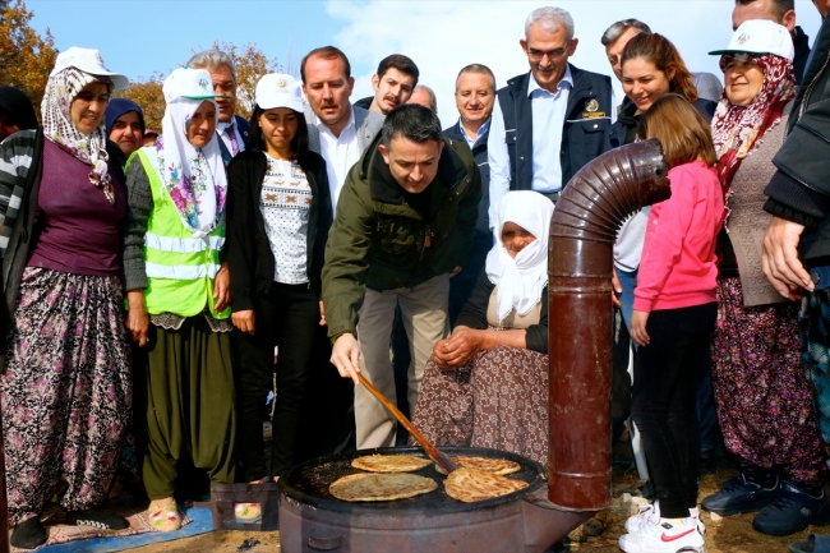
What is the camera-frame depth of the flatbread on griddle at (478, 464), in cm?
316.8
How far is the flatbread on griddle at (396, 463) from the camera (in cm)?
321.3
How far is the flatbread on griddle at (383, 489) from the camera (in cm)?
288.5
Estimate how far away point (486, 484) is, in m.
2.850
